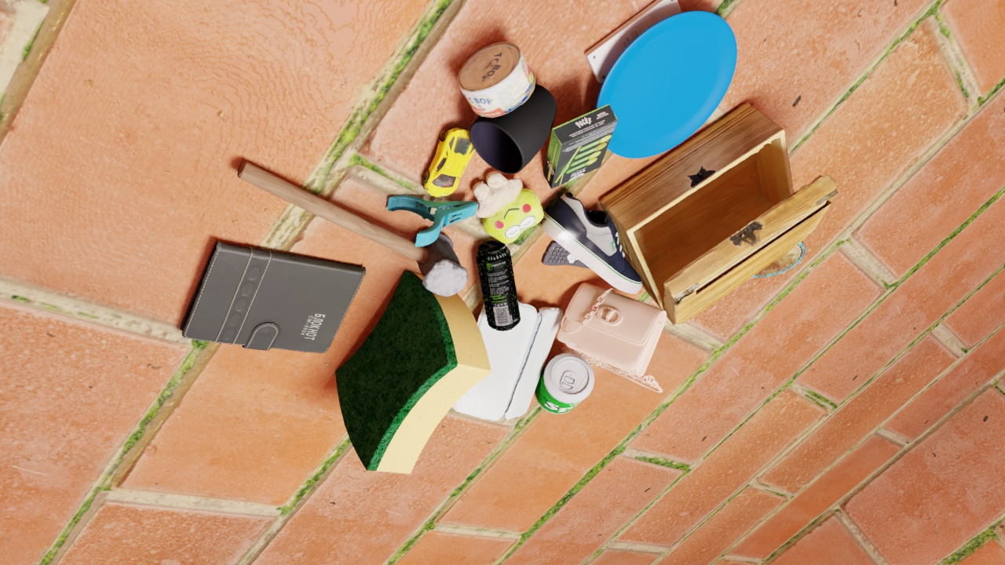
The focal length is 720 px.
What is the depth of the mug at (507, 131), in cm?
92.3
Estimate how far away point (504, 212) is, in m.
1.000
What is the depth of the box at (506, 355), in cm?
120.0
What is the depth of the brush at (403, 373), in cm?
105.3
